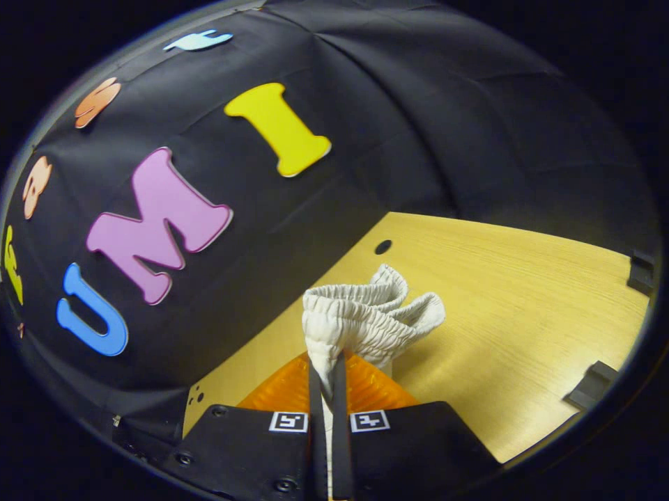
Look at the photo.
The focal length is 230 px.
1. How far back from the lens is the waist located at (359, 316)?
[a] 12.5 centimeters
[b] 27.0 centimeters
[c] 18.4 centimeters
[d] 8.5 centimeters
[a] 12.5 centimeters
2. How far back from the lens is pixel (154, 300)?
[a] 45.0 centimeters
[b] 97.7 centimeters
[a] 45.0 centimeters
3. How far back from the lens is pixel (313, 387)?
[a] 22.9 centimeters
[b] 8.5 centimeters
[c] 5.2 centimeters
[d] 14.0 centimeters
[b] 8.5 centimeters
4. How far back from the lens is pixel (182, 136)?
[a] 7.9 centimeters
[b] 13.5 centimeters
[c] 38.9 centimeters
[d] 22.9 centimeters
[c] 38.9 centimeters
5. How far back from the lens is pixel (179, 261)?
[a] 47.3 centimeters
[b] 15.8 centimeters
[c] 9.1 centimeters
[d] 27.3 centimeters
[a] 47.3 centimeters
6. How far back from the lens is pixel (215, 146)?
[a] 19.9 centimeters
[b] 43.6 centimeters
[b] 43.6 centimeters
